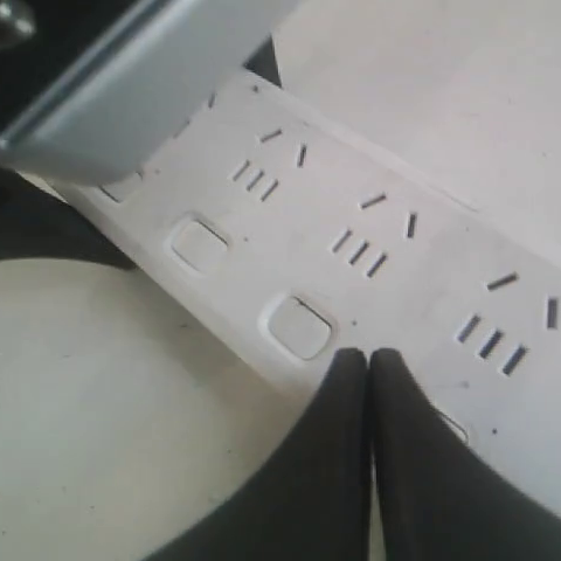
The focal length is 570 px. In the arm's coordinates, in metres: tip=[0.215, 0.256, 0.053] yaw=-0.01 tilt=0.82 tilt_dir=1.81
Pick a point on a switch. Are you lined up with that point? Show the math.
Switch: pixel (299, 324)
Spot straight below the gripper: (391, 434)
Gap right in the image ≈ -0.015 m
Gap up in the image ≈ 0.021 m
Image right, in the arm's axes = (cos(yaw), sin(yaw)) = (cos(-0.01), sin(-0.01)) = (1.000, -0.010)
Image up, in the arm's axes = (-sin(yaw), cos(yaw)) = (0.010, 1.000)
Move = gap right × image right + gap up × image up = -0.015 × (1.000, -0.010) + 0.021 × (0.010, 1.000) = (-0.015, 0.021) m
Goal = tip + move = (0.215, 0.256) + (-0.015, 0.021) = (0.200, 0.277) m
Length of the move = √((-0.015)² + 0.021²) = 0.026 m
Lined up (within 0.02 m)? 0.026 ≥ 0.02, so no
